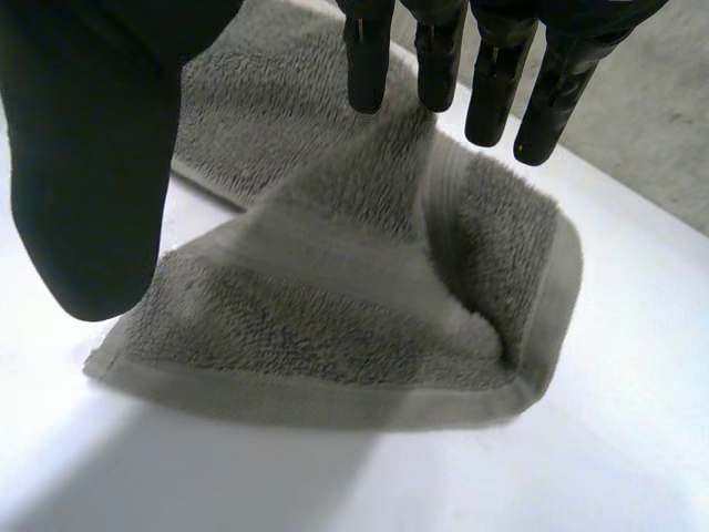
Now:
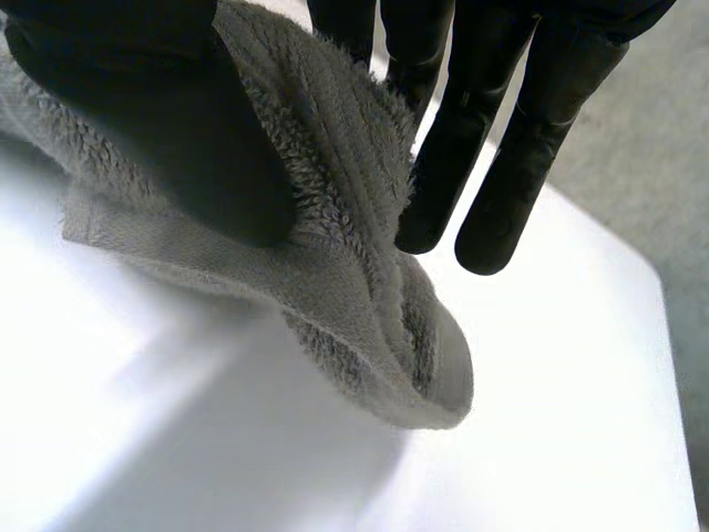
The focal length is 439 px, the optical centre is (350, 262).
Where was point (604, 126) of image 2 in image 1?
[696, 124]
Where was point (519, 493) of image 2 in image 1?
out of view
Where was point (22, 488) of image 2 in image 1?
out of view
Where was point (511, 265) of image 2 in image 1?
[634, 271]
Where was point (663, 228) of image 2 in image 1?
out of view
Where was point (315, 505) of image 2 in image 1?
out of view
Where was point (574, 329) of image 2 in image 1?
out of view
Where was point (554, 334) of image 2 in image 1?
[705, 343]
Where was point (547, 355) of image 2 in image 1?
out of view
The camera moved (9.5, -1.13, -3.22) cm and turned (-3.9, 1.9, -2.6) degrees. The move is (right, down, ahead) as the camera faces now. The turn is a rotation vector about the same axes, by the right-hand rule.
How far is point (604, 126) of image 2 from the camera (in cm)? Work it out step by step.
In image 1: (696, 124)
Lens distortion: small
Without the rotation = (696, 124) rotated by (3.9, -1.9, 2.6) degrees = (687, 110)
Disparity in x = 687 - 604 = 83 px
Pixels from centre = 687 - 350 = 337 px
Depth = (focal length × move right - pixels from centre × move ahead) / disparity = (439 × 9.5 - 337 × (-3.22)) / 83 = (4170.5 - (-1085.14)) / 83 = 5255.64 / 83 = 63.3 cm
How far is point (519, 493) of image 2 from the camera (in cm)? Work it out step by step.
In image 1: out of view, so can't triangulate
Depth by eye ≈ 28.6 cm
